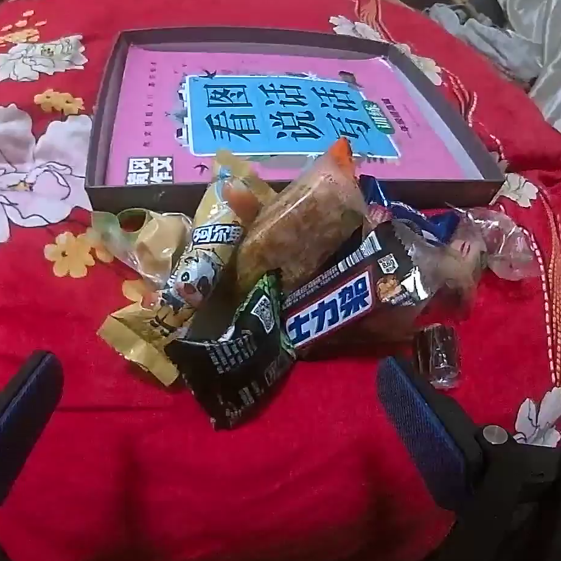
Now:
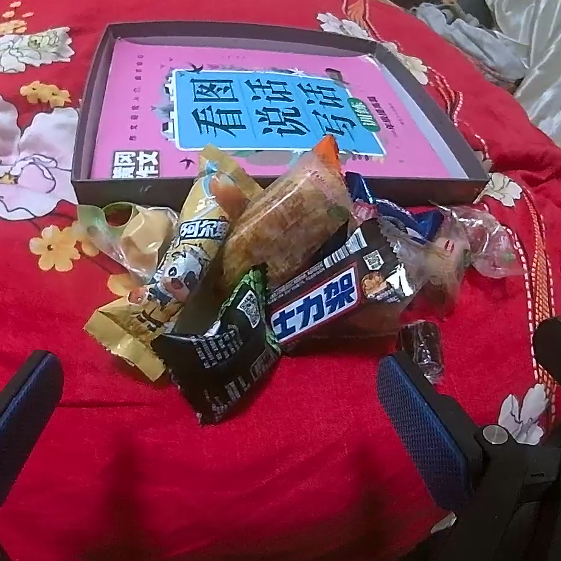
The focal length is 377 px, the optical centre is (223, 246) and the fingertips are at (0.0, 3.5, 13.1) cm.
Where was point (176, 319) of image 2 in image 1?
[189, 324]
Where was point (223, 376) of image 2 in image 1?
[236, 381]
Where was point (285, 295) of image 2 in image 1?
[299, 300]
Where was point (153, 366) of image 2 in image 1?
[167, 371]
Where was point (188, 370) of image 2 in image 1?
[202, 375]
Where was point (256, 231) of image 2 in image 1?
[270, 236]
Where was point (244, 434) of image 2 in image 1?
[258, 438]
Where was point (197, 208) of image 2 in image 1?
[210, 213]
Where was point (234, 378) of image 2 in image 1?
[247, 383]
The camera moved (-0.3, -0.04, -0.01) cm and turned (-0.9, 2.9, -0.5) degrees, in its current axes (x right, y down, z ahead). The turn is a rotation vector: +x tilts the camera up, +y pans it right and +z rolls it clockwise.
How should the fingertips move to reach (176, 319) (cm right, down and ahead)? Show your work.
In image 1: (189, 324)
Lens distortion: small
With the camera's turn undone = (189, 324) rotated by (0.9, -2.9, 0.5) degrees = (169, 318)
Parallax in x = 169 − 176 = -7 px, too small to triangulate
Depth by eye ≈ 15.7 cm
Right of the camera = (x − centre x) × depth / focal length = (176 − 223) × 15.7 / 377 = -2.0 cm
Down from the camera = (y − centre y) × depth / focal length = (319 − 246) × 15.7 / 377 = 3.0 cm
Offset = (right, down, depth) − fingertips = (-2.0, 3.0, 15.7) − (0.0, 3.5, 13.1) = (-2.0, -0.5, 2.6) cm
Between the fingers? no
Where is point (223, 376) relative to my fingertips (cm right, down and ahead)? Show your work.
In image 1: (236, 381)
Lens distortion: small
With the camera's turn undone = (236, 381) rotated by (0.9, -2.9, 0.5) degrees = (216, 374)
Parallax in x = 216 − 223 = -7 px, too small to triangulate
Depth by eye ≈ 15.3 cm
Right of the camera ≈ 0.0 cm
Down from the camera ≈ 5.6 cm
Offset = (right, down, depth) − fingertips = (0.0, 5.6, 15.3) − (0.0, 3.5, 13.1) = (0.0, 2.1, 2.2) cm
Between the fingers? no
